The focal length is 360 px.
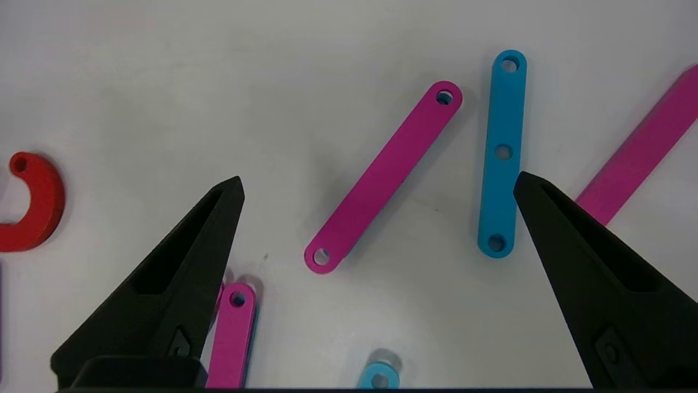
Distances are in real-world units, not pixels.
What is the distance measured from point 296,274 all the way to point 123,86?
0.172m

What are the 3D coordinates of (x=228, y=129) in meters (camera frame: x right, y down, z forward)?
(-0.078, -0.046, 0.224)

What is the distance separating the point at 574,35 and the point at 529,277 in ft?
0.462

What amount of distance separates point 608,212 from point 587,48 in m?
0.095

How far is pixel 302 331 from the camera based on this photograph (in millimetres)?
207

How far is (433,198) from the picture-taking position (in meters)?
0.205

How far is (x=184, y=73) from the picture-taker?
0.232 m

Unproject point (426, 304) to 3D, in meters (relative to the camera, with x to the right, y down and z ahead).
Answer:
(0.042, 0.058, 0.200)

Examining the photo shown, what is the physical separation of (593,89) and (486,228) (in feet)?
0.332

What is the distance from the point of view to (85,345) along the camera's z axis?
0.220 feet

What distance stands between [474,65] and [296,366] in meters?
0.205

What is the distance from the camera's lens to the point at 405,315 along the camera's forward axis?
0.659 feet

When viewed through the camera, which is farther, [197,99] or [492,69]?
[197,99]

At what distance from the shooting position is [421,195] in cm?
20.6

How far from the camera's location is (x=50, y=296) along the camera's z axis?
22.9cm

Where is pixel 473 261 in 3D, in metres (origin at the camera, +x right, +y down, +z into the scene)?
(0.068, 0.034, 0.199)

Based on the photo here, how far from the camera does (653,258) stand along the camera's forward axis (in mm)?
188

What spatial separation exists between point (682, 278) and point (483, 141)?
0.125 meters

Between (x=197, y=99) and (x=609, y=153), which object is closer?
(x=609, y=153)

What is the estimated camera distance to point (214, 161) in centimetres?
22.4
